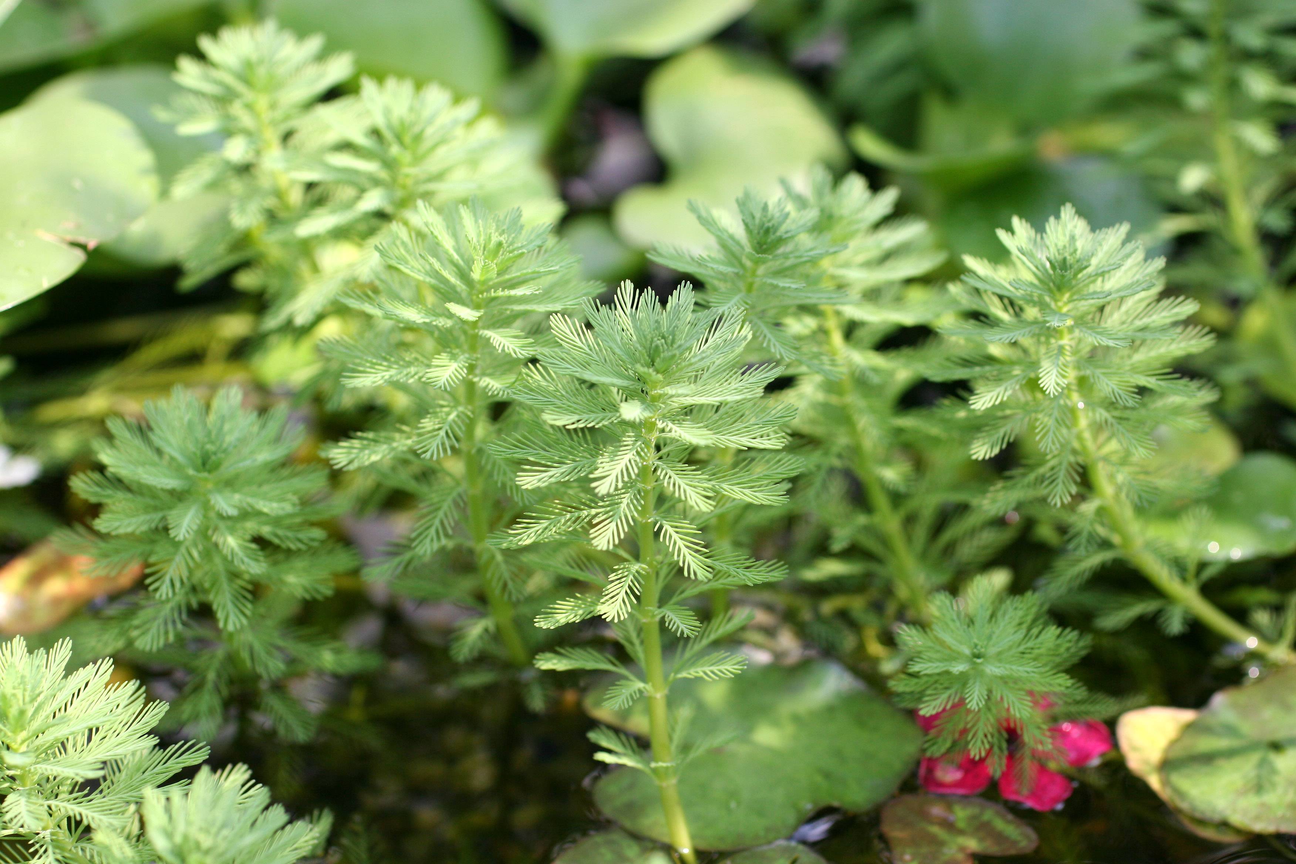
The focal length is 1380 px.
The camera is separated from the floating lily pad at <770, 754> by 47.1cm.
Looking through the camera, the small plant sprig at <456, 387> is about 43.2cm away.
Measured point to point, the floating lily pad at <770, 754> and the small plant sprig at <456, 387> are 16.5cm apart.
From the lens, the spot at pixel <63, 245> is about 48.4cm away.
